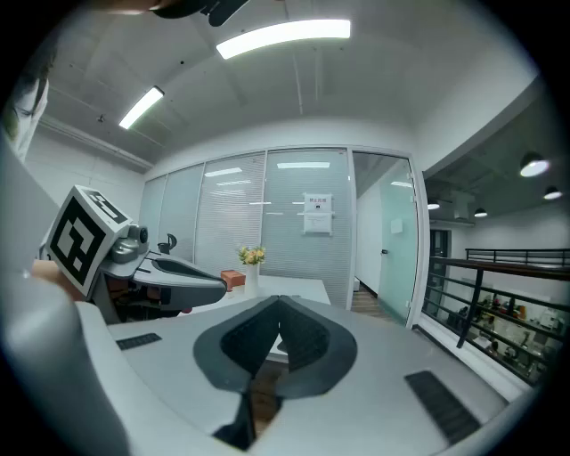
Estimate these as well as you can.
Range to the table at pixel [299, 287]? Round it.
Around 4 ft

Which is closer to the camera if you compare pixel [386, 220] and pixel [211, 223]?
Pixel [211, 223]

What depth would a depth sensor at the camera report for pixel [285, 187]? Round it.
Around 5 ft

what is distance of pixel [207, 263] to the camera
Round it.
Around 6 ft

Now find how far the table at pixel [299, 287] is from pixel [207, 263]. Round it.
Around 5 ft

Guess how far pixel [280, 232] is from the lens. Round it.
Around 5 ft

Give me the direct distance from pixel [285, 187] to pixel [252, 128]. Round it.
Around 4 ft

